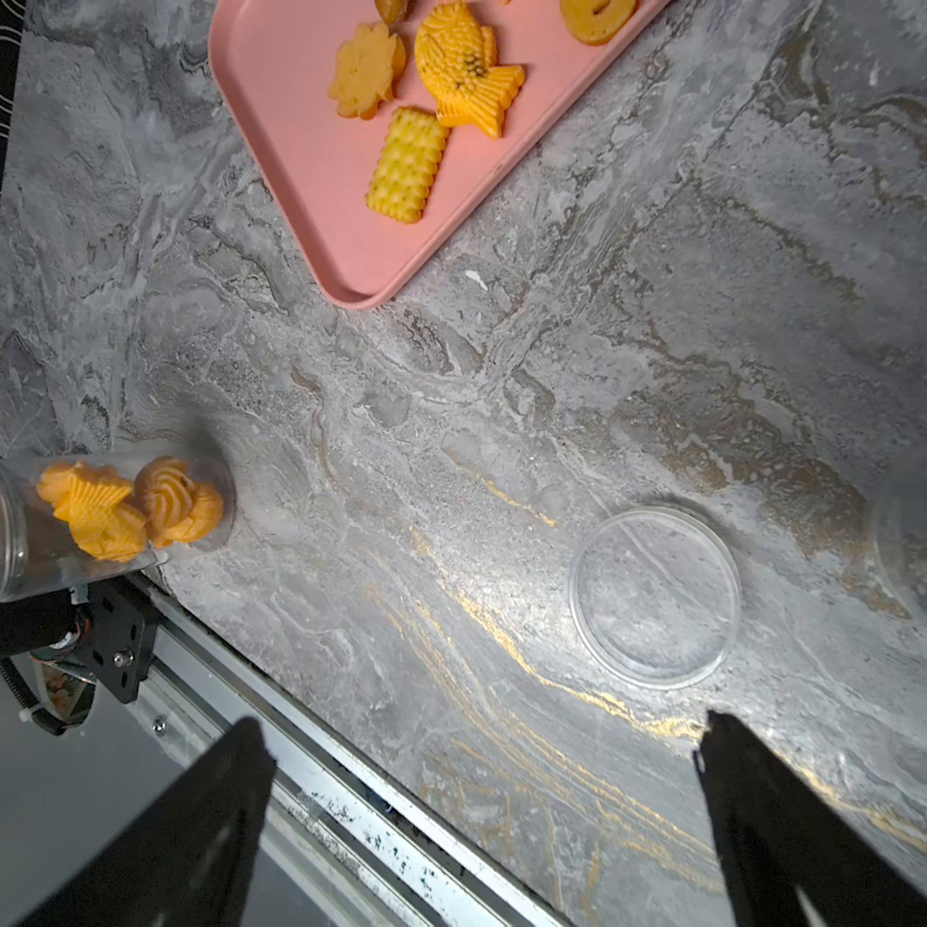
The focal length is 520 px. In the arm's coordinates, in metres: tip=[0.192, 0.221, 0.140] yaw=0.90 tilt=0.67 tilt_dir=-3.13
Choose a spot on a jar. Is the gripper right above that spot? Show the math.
Jar: at (15, 529)
Spot straight below the gripper: (637, 598)
Offset right in the picture ≈ -0.258 m
Offset up in the picture ≈ 0.021 m
Picture right, in the arm's axes = (cos(yaw), sin(yaw)) = (cos(0.90), sin(0.90)) = (0.622, 0.783)
Picture up, in the arm's axes = (-sin(yaw), cos(yaw)) = (-0.783, 0.622)
Move = offset right × picture right + offset up × picture up = -0.258 × (0.622, 0.783) + 0.021 × (-0.783, 0.622) = (-0.177, -0.189) m
Goal = tip + move = (0.192, 0.221) + (-0.177, -0.189) = (0.015, 0.032) m
Distance to move = √((-0.177)² + (-0.189)²) = 0.259 m
Lined up (within 0.02 m)? 0.259 ≥ 0.02, so no
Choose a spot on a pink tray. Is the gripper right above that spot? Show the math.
Pink tray: at (273, 40)
Spot straight below the gripper: (637, 598)
Offset right in the picture ≈ -0.207 m
Offset up in the picture ≈ 0.285 m
Picture right, in the arm's axes = (cos(yaw), sin(yaw)) = (cos(0.90), sin(0.90)) = (0.622, 0.783)
Picture up, in the arm's axes = (-sin(yaw), cos(yaw)) = (-0.783, 0.622)
Move = offset right × picture right + offset up × picture up = -0.207 × (0.622, 0.783) + 0.285 × (-0.783, 0.622) = (-0.352, 0.015) m
Goal = tip + move = (0.192, 0.221) + (-0.352, 0.015) = (-0.160, 0.236) m
Distance to move = √((-0.352)² + 0.015²) = 0.352 m
Lined up (within 0.02 m)? 0.352 ≥ 0.02, so no
